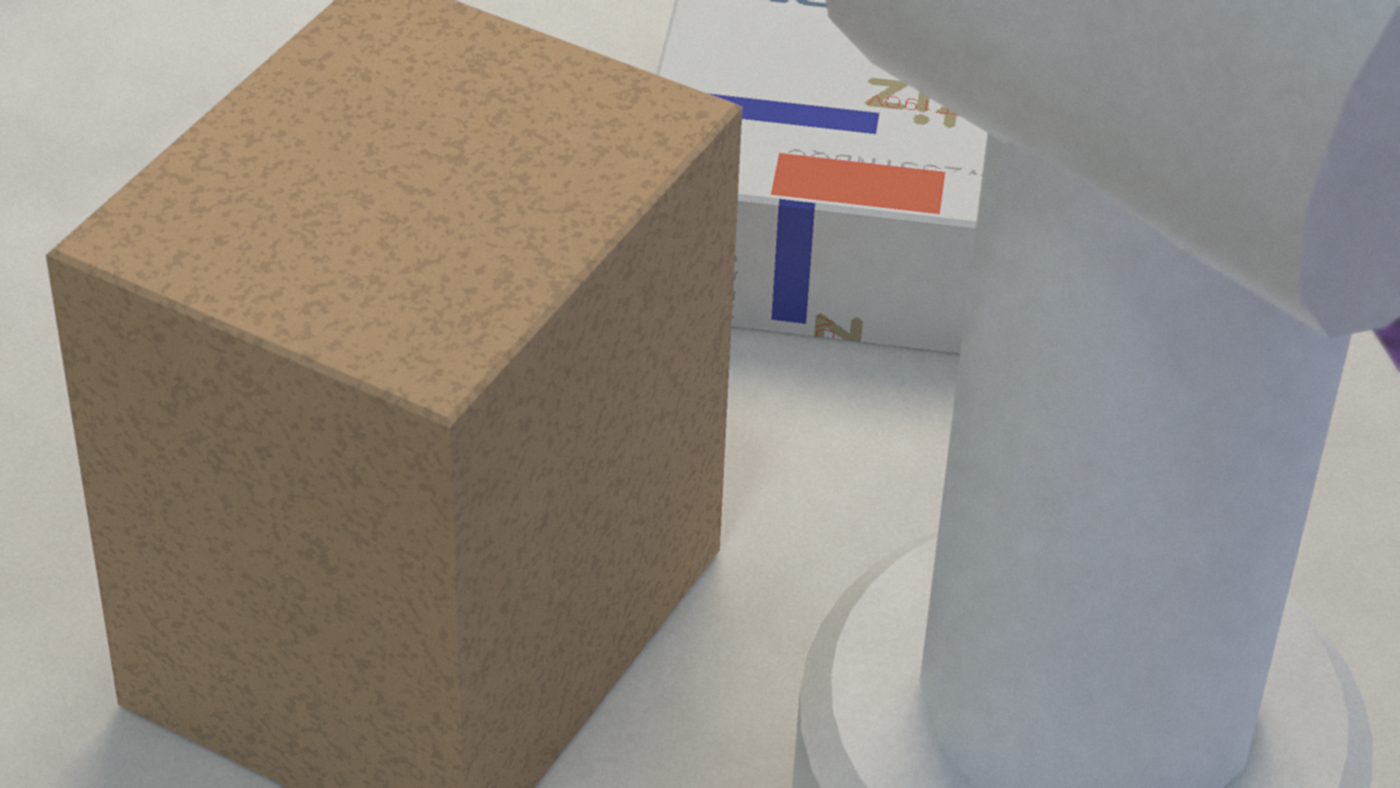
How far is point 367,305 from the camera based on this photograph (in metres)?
0.367

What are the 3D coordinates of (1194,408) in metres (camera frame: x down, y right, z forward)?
(0.002, 0.055, 0.327)

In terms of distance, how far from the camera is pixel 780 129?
1.610ft

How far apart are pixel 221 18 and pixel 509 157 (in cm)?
18.4

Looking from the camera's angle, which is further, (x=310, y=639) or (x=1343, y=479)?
(x=1343, y=479)

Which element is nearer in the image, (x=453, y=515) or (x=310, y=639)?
(x=453, y=515)

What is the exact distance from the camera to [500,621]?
0.389 m

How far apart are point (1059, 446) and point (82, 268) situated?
12.5 cm

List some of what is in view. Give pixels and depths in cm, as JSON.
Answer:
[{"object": "box", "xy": [405, 396], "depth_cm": 35.5}]

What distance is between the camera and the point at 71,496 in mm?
465

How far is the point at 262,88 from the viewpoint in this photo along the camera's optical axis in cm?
39.8

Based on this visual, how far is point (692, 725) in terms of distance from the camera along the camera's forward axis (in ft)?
1.425

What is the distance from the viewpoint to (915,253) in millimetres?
480

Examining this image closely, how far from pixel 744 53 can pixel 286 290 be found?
0.156m

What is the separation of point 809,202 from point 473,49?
0.290 feet

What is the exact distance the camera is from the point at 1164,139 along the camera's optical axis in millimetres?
290

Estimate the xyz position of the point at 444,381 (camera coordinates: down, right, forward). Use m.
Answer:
(-0.002, -0.031, 0.357)

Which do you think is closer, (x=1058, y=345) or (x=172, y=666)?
(x=1058, y=345)
